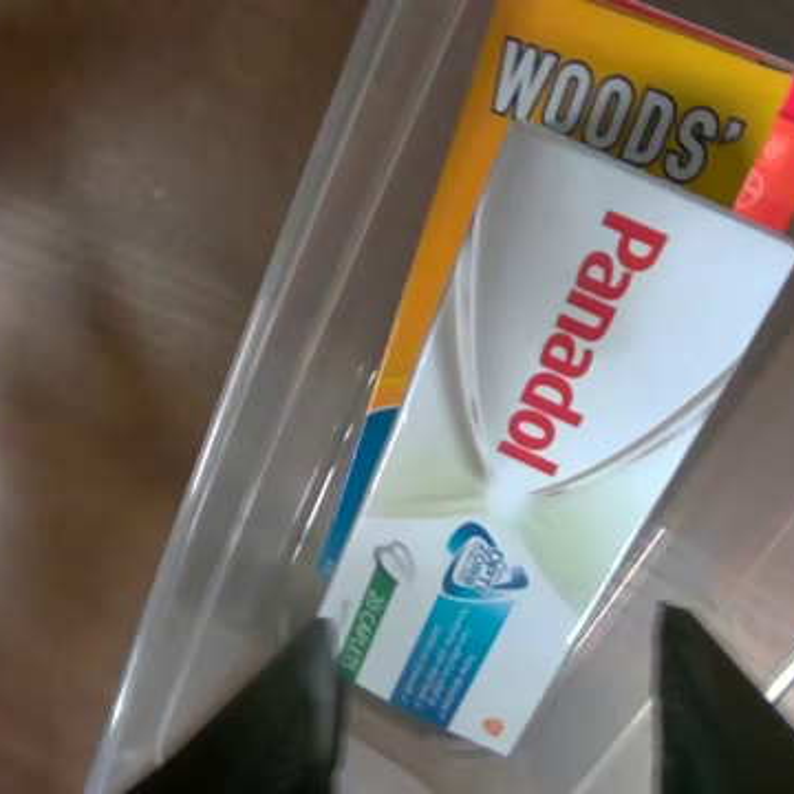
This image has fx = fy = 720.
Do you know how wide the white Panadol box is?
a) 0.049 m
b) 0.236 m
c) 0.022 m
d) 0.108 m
a)
